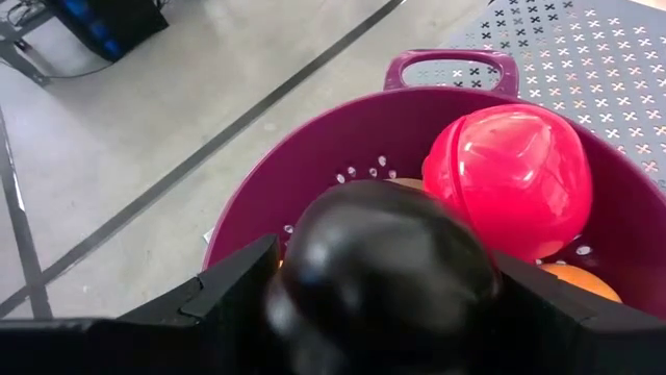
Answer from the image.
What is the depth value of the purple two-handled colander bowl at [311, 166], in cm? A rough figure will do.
15
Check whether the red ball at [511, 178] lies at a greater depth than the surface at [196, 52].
Nope.
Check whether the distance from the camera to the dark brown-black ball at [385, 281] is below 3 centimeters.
Nope.
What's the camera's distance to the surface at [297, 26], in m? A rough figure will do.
1.95
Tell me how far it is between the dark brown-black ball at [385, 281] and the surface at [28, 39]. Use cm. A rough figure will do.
378
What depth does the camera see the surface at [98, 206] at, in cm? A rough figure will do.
165
